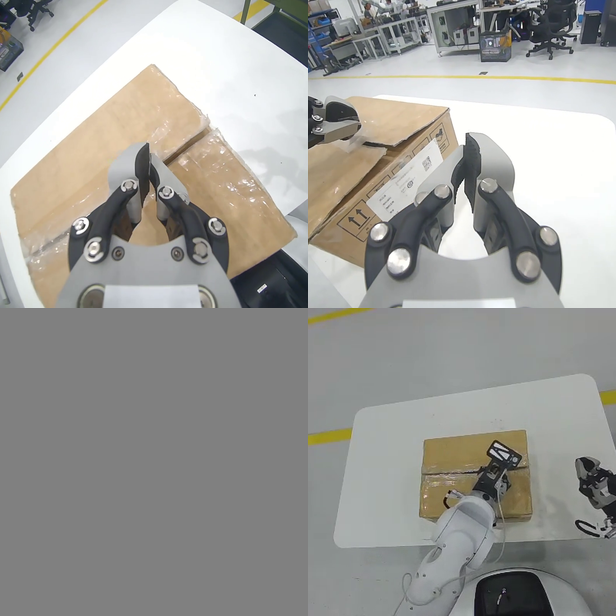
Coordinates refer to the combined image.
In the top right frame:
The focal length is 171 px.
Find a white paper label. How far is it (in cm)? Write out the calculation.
Pixel: (402, 181)
Opposite edges: (376, 214), (440, 153)
Size in the image = √((440 - 376)² + (214 - 153)²) = 88 px
Real size ≈ 12.7 cm
Depth = focal length · real size / size in the image = 171 · 12.7 / 88 = 24.7 cm
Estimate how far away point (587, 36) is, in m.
2.818
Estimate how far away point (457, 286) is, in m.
0.055
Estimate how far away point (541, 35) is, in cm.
259.3
